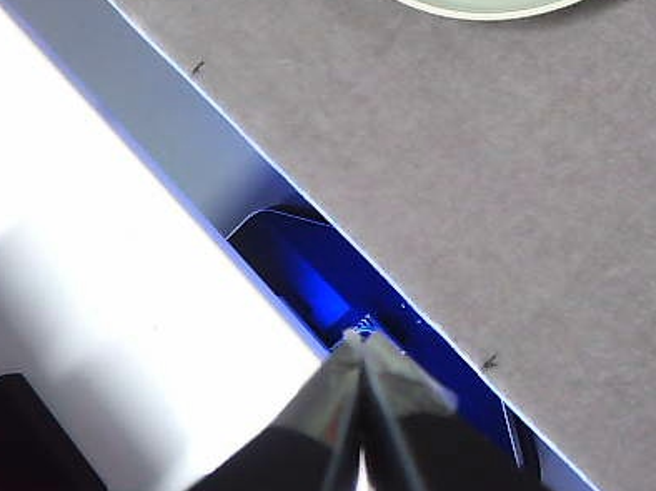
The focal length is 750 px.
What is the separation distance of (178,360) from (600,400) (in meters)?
0.209

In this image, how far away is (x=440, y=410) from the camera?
10.3 cm

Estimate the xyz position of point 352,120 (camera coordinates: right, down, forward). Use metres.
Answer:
(0.012, -0.064, 0.383)

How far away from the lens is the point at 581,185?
0.349 m

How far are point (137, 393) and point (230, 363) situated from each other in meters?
0.055

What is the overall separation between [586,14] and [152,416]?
0.979 ft

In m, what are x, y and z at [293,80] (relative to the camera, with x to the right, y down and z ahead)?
(-0.018, -0.087, 0.394)

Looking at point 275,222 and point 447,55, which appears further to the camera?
point 275,222

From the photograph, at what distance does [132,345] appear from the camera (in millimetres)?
405

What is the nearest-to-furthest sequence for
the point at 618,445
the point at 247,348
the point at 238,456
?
the point at 238,456
the point at 618,445
the point at 247,348

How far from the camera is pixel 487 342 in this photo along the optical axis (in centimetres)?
35.6

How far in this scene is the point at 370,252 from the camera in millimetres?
376

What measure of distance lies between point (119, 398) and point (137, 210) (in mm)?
100

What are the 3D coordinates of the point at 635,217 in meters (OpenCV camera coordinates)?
(0.142, -0.013, 0.342)

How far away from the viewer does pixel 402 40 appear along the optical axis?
14.94 inches

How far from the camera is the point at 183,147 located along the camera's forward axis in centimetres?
125.1

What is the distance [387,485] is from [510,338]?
26.3cm

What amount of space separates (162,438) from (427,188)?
187mm

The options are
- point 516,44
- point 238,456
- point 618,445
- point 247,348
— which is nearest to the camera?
point 238,456

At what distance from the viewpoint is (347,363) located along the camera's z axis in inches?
4.67

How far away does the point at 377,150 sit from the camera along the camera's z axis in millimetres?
379

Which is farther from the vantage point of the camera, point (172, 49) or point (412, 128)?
point (172, 49)

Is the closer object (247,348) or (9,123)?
(247,348)
